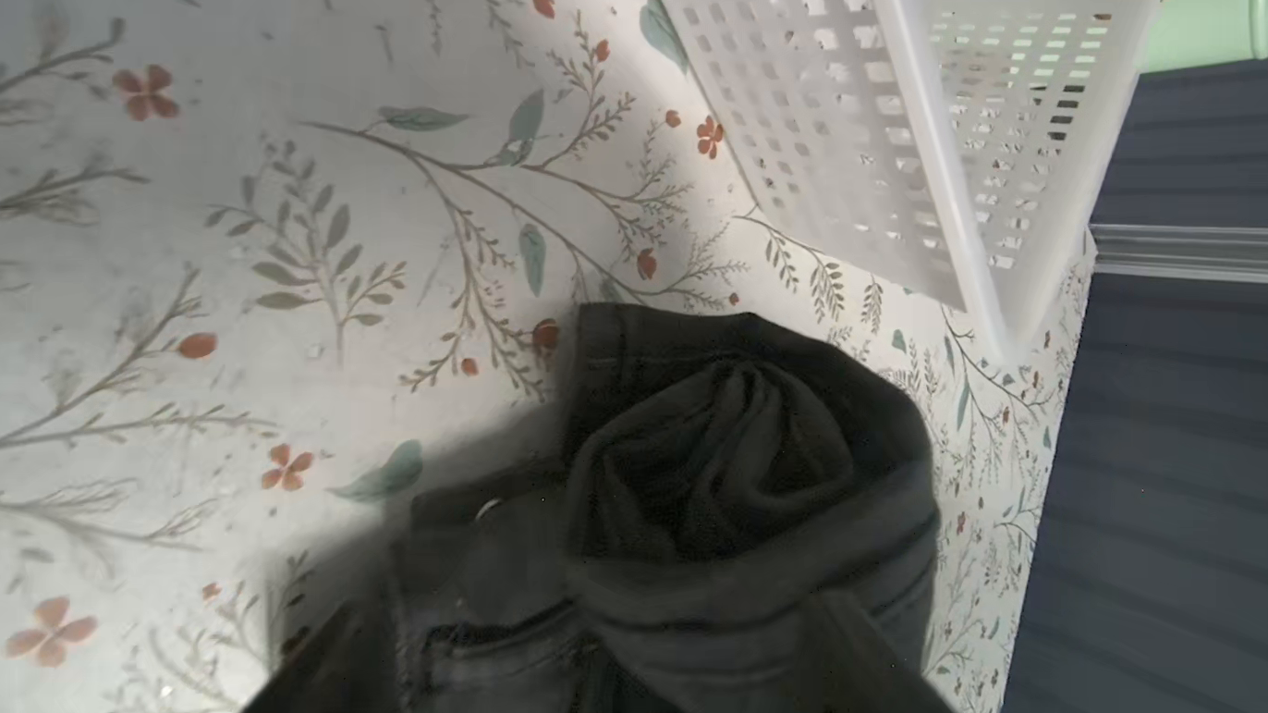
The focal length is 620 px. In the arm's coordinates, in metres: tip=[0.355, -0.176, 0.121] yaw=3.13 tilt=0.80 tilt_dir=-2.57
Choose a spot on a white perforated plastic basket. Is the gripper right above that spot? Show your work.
White perforated plastic basket: at (897, 142)
Going straight down, the gripper lands at: (344, 448)
Error right in the picture: about 0.126 m
Error up in the picture: about 0.079 m
Picture right, in the arm's axes = (cos(yaw), sin(yaw)) = (cos(3.13), sin(3.13)) = (-1.000, 0.012)
Picture up, in the arm's axes = (-sin(yaw), cos(yaw)) = (-0.012, -1.000)
Move = error right * picture right + error up * picture up = 0.126 * (-1.000, 0.012) + 0.079 * (-0.012, -1.000) = (-0.127, -0.077) m
Goal = tip + move = (0.355, -0.176) + (-0.127, -0.077) = (0.228, -0.253) m
Length of the move = sqrt((-0.127)^2 + (-0.077)^2) = 0.149 m
Lined up (within 0.02 m)? 0.149 >= 0.02, so no
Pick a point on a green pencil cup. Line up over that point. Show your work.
Green pencil cup: at (1243, 7)
Going straight down, the gripper lands at: (344, 448)
Error right in the picture: about 0.392 m
Error up in the picture: about 0.158 m
Picture right, in the arm's axes = (cos(yaw), sin(yaw)) = (cos(3.13), sin(3.13)) = (-1.000, 0.012)
Picture up, in the arm's axes = (-sin(yaw), cos(yaw)) = (-0.012, -1.000)
Move = error right * picture right + error up * picture up = 0.392 * (-1.000, 0.012) + 0.158 * (-0.012, -1.000) = (-0.394, -0.153) m
Goal = tip + move = (0.355, -0.176) + (-0.394, -0.153) = (-0.039, -0.329) m
Length of the move = sqrt((-0.394)^2 + (-0.153)^2) = 0.423 m
Lined up to begin with (within 0.02 m)? 0.423 >= 0.02, so no
